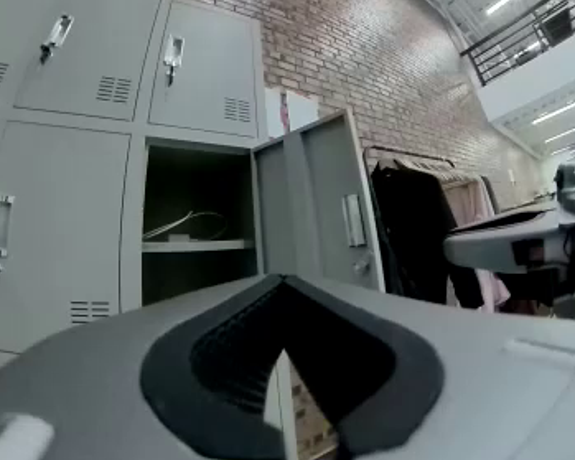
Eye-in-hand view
Operator: Which is the more distant of the spot at <137, 81> and the spot at <63, 93>?
Robot: the spot at <137, 81>
Operator: How much extra depth does the spot at <453, 68> have over the spot at <241, 159>, in millimetres? A rough figure will do. Don't use digits.
Robot: two thousand three hundred four millimetres
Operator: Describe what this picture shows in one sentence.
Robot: A gripper is in front of grey metal lockers, one of them open, with clothes hanging on a rack beside a brick wall.
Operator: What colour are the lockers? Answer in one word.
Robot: Grey
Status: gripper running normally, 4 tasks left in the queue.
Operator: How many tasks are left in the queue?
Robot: There are 4 tasks left in the queue.
Operator: Tell me which of the spot at <244, 195> and the open door at pixel <312, 201> is more distant from the lens.
Robot: the spot at <244, 195>
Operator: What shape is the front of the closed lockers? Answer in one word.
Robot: Rectangular
Operator: Let me check the distance from the open door at pixel <312, 201> to the spot at <444, 9>. (Unit: millimetres) A rough figure will do. Don't use digits.
Robot: six thousand two hundred fifty-three millimetres
